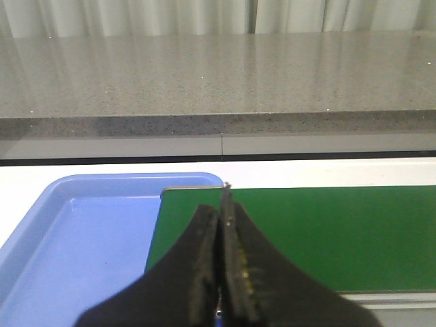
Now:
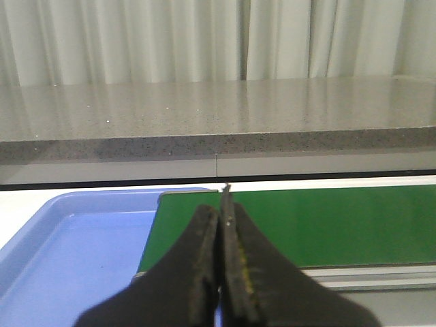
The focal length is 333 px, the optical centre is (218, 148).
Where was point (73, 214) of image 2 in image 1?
[74, 199]
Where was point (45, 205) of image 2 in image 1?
[46, 190]
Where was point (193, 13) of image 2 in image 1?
out of view
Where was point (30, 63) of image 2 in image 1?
[22, 13]
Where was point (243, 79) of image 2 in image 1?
[252, 32]
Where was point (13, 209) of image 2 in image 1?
[14, 190]
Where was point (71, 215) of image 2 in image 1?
[73, 199]
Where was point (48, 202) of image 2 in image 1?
[49, 187]
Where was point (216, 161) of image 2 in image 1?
[221, 139]
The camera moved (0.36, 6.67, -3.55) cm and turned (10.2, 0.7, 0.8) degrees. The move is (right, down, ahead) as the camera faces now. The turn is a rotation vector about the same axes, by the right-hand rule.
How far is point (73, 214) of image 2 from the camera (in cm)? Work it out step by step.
Same point in image 1: (74, 199)
Lens distortion: small
With the camera's turn undone = (74, 199) rotated by (-10.2, -0.7, -0.8) degrees = (64, 265)
Shift in y = 265 − 214 = 51 px
Pixels from centre = 265 − 148 = 117 px
Depth = (focal length × move down − pixels from centre × move ahead) ÷ shift = (333 × 6.67 − 117 × (-3.55)) ÷ 51 = (2221.11 − (-415.35)) ÷ 51 = 2636.46 ÷ 51 = 51.7 cm
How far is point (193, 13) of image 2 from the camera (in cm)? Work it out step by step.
Same point in image 1: out of view, so can't triangulate
Estimated depth ≈ 110.8 cm
